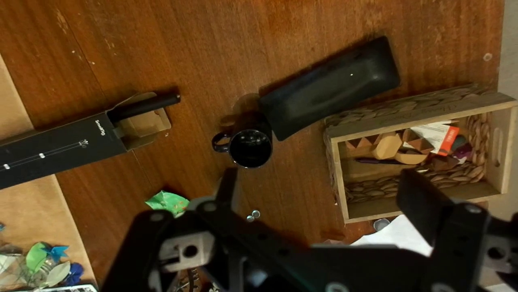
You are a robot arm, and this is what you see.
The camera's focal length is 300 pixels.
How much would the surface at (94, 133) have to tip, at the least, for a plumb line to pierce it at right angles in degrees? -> 2 degrees
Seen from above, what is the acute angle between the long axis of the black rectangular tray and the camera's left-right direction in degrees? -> 29 degrees
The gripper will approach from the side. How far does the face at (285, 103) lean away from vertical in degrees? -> 80 degrees
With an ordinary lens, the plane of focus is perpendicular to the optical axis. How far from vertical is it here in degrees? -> 64 degrees
